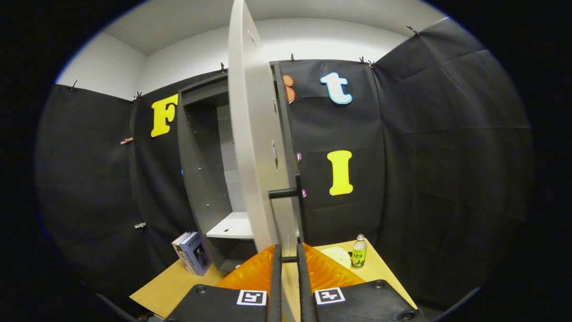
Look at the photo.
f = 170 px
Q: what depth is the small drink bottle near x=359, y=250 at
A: 521mm
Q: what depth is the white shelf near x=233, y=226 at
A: 585mm
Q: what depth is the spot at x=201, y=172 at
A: 603mm
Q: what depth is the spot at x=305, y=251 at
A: 119mm
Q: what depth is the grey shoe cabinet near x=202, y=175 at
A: 607mm
